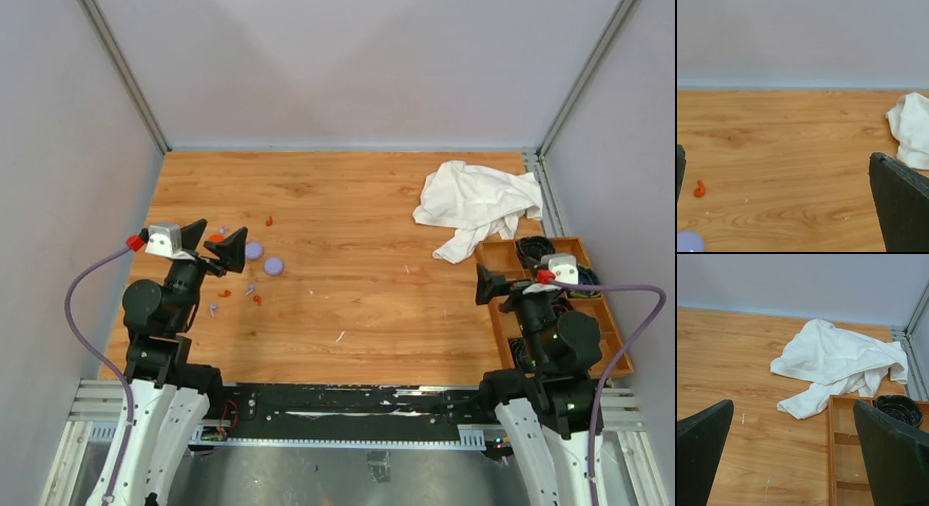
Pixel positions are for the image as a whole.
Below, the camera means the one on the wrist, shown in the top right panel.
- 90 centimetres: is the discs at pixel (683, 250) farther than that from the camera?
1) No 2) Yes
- 1) No
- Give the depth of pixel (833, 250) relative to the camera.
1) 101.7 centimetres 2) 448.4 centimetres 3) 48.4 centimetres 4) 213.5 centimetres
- 3) 48.4 centimetres
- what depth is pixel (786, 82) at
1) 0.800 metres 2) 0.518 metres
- 1) 0.800 metres
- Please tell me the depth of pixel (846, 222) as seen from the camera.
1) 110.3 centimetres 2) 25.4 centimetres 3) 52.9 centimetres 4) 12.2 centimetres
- 3) 52.9 centimetres
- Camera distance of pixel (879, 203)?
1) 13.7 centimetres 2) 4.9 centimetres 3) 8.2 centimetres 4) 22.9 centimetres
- 1) 13.7 centimetres
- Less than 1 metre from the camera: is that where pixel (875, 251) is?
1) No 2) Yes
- 2) Yes
